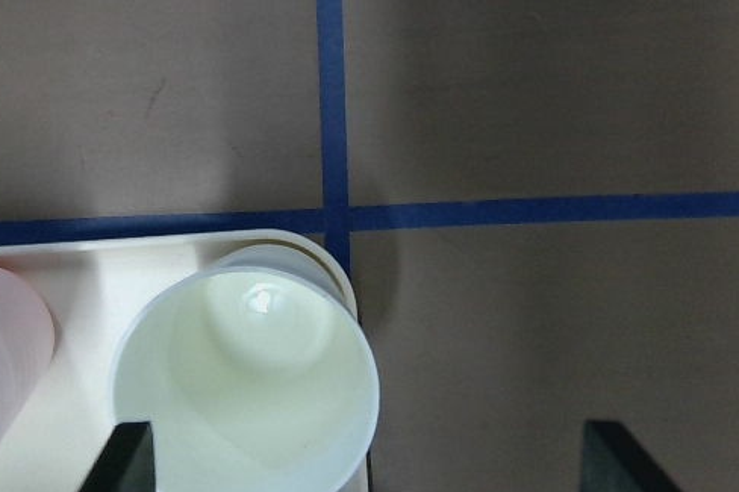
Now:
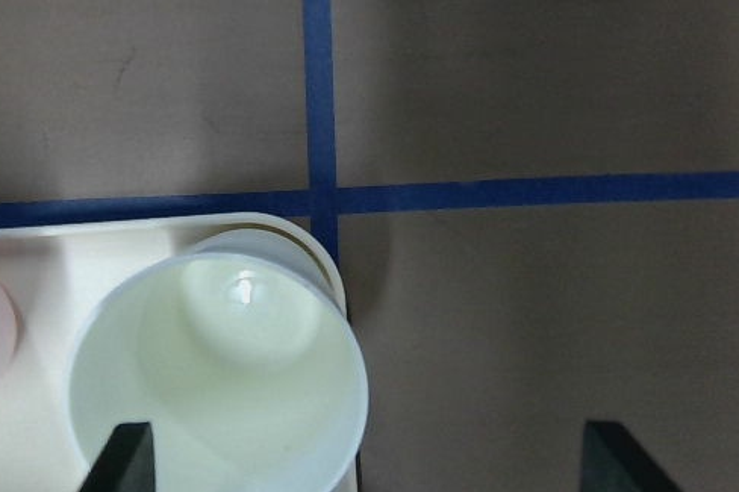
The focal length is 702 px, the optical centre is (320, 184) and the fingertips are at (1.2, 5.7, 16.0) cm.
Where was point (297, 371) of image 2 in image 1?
[313, 376]
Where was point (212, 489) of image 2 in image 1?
[238, 482]
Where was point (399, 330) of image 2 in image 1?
[406, 339]
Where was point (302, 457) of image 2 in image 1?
[319, 454]
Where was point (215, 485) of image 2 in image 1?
[241, 478]
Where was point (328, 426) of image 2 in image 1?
[342, 426]
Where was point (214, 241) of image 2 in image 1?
[237, 256]
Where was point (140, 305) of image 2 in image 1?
[171, 315]
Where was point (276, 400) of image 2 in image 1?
[294, 402]
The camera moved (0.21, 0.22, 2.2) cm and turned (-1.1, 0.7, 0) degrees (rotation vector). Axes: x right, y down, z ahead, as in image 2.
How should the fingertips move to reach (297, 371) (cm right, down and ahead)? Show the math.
Match in image 1: (313, 376)
Lens distortion: small
With the camera's turn undone = (313, 376) rotated by (1.1, -0.7, 0) degrees = (304, 362)
Parallax in y = 362 − 371 = -9 px, too small to triangulate
Depth ≈ 25.5 cm
Right of the camera = (x − centre x) × depth / focal length = (297 − 320) × 25.5 / 702 = -0.8 cm
Down from the camera = (y − centre y) × depth / focal length = (371 − 184) × 25.5 / 702 = 6.8 cm
From the fingertips = (right, down, depth) − fingertips = (-0.8, 6.8, 25.5) − (1.2, 5.7, 16.0) = (-2.0, 1.1, 9.5) cm
Between the fingers? no
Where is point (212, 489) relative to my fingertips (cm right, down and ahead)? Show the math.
Match in image 1: (238, 482)
Lens distortion: small
With the camera's turn undone = (238, 482) rotated by (1.1, -0.7, 0) degrees = (230, 467)
Parallax in y = 467 − 489 = -22 px
Pixels from centre = 467 − 184 = 283 px
Depth = (focal length × move down − pixels from centre × move ahead) / parallax = (702 × 0.22 − 283 × 2.2) / (-22) = (154.44 − 622.6) / (-22) = -468.16 / (-22) = 21.3 cm
Right of the camera = (x − centre x) × depth / focal length = (212 − 320) × 21.3 / 702 = -3.3 cm
Down from the camera = (y − centre y) × depth / focal length = (489 − 184) × 21.3 / 702 = 9.3 cm
From the fingertips = (right, down, depth) − fingertips = (-3.3, 9.3, 21.3) − (1.2, 5.7, 16.0) = (-4.5, 3.6, 5.3) cm
Between the fingers? no
